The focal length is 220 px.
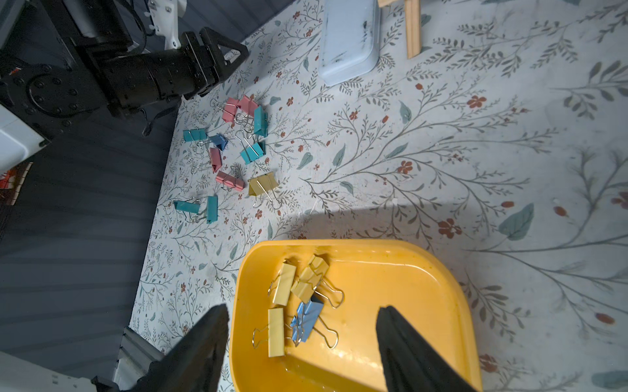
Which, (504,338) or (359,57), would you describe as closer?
(504,338)

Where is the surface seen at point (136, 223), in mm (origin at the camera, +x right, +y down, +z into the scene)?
(-487, 87, 641)

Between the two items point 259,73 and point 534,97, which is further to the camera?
point 259,73

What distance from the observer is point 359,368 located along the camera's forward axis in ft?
0.767

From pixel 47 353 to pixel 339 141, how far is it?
0.768 m

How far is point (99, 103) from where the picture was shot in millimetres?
246

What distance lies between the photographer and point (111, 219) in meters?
0.597

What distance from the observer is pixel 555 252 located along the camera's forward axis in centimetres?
17.4

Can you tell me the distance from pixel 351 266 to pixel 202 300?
0.323 m

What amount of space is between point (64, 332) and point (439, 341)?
2.542 feet

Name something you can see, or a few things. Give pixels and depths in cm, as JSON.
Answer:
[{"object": "storage box", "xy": [391, 278], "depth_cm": 23.6}]

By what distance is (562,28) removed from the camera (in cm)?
20.3

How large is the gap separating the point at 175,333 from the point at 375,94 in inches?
21.99

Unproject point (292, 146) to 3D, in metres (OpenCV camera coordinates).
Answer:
(-0.020, -0.073, 0.381)

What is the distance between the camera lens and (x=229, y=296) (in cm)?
38.5

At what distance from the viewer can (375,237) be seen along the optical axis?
260 millimetres

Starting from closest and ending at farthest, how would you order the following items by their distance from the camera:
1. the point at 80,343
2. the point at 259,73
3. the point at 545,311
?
the point at 545,311, the point at 259,73, the point at 80,343

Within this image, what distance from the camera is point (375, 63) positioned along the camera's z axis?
310 millimetres
